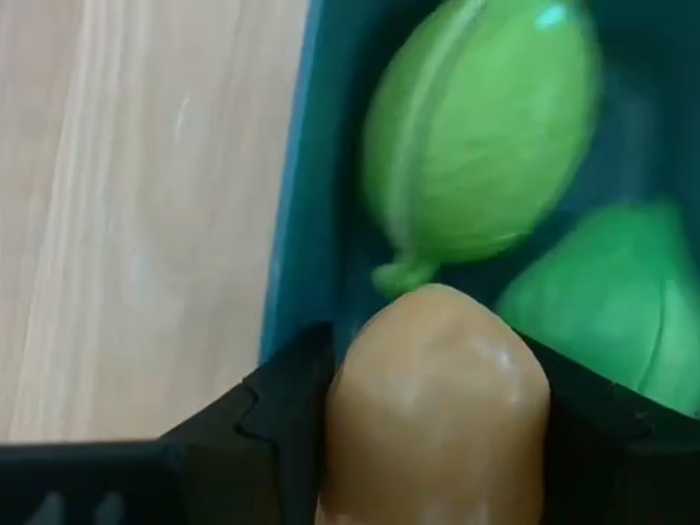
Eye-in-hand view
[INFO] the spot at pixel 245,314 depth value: 5.7 in.
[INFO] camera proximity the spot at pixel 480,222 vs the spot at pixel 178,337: The spot at pixel 480,222.
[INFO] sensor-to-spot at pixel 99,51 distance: 5.7 in.
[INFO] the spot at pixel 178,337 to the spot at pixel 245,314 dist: 0.8 in.
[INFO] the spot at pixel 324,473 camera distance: 3.3 in.
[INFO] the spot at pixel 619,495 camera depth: 2.3 in.
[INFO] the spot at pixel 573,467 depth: 2.7 in.
